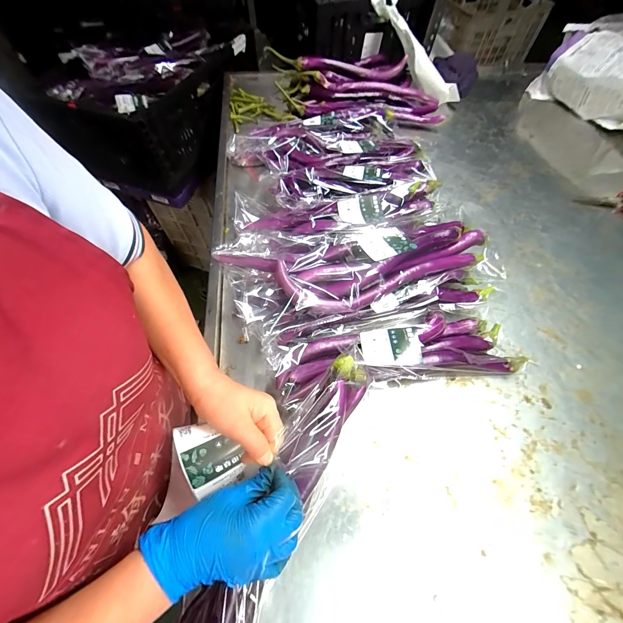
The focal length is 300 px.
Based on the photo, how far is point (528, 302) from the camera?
0.53 metres

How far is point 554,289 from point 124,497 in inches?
27.27

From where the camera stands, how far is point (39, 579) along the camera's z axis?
0.17m

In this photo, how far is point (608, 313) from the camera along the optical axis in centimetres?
51.9

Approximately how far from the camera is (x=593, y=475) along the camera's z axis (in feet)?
1.31

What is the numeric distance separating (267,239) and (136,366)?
37.4 centimetres

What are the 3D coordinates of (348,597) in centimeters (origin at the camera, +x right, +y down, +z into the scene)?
(4.2, 32.3, 33.5)

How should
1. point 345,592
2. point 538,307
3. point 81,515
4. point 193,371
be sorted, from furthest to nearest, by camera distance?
point 538,307, point 345,592, point 193,371, point 81,515

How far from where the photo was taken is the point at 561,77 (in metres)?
0.75

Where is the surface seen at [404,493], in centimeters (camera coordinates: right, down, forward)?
(12.0, 23.6, 38.5)

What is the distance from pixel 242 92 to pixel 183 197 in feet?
1.13

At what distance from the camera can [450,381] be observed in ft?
1.51

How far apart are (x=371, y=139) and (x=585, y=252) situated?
0.51 m

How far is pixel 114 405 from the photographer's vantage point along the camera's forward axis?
21.3 centimetres

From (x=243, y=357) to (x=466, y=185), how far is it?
610 millimetres

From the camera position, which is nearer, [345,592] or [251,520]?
[251,520]

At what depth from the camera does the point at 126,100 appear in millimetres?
830

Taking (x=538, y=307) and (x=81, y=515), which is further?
(x=538, y=307)

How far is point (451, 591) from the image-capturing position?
1.118 feet

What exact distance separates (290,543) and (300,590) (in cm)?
11.7

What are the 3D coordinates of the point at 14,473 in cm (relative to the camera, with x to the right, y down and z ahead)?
(-15.7, 8.6, 15.7)

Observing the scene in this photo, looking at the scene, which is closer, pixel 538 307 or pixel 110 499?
pixel 110 499

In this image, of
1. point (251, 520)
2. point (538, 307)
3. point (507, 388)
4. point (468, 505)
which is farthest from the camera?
point (538, 307)
